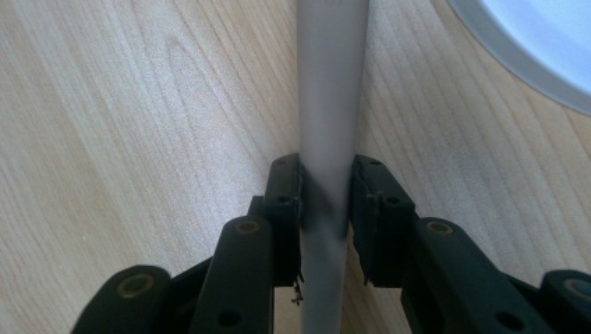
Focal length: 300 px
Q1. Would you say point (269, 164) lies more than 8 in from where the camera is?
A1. no

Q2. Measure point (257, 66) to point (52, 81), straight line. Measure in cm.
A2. about 7.5 cm

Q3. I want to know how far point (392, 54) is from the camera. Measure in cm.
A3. about 10.6 cm

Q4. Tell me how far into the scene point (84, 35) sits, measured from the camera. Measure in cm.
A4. about 10.7 cm

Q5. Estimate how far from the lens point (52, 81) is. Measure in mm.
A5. about 108 mm

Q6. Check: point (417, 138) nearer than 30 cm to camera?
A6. yes

